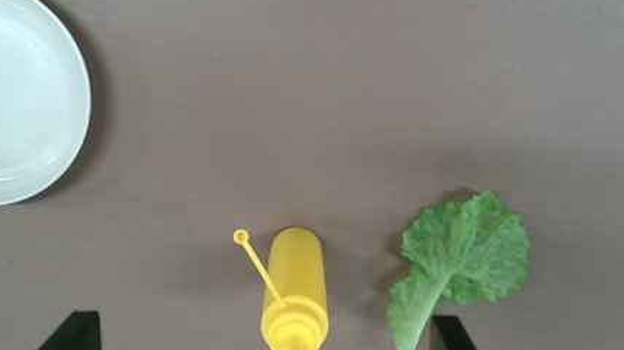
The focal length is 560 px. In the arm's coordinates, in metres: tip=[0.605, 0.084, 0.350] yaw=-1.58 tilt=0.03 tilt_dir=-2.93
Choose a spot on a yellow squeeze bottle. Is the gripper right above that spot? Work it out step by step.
Yellow squeeze bottle: at (295, 312)
Going straight down, the gripper lands at: (288, 132)
Gap right in the image ~ 0.005 m
Gap up in the image ~ -0.102 m
Image right, in the arm's axes = (cos(yaw), sin(yaw)) = (cos(-1.58), sin(-1.58)) = (-0.009, -1.000)
Image up, in the arm's axes = (-sin(yaw), cos(yaw)) = (1.000, -0.009)
Move = gap right * image right + gap up * image up = 0.005 * (-0.009, -1.000) + (-0.102) * (1.000, -0.009) = (-0.102, -0.004) m
Target = tip + move = (0.605, 0.084) + (-0.102, -0.004) = (0.503, 0.080) m
Distance to move = sqrt((-0.102)**2 + (-0.004)**2) = 0.102 m
Lined up (within 0.02 m)? 0.102 >= 0.02, so no
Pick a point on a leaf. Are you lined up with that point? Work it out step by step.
Leaf: at (466, 247)
Going straight down, the gripper lands at: (288, 132)
Gap right in the image ~ 0.159 m
Gap up in the image ~ -0.105 m
Image right, in the arm's axes = (cos(yaw), sin(yaw)) = (cos(-1.58), sin(-1.58)) = (-0.009, -1.000)
Image up, in the arm's axes = (-sin(yaw), cos(yaw)) = (1.000, -0.009)
Move = gap right * image right + gap up * image up = 0.159 * (-0.009, -1.000) + (-0.105) * (1.000, -0.009) = (-0.106, -0.158) m
Target = tip + move = (0.605, 0.084) + (-0.106, -0.158) = (0.499, -0.074) m
Distance to move = sqrt((-0.106)**2 + (-0.158)**2) = 0.190 m
Lined up (within 0.02 m)? 0.190 >= 0.02, so no
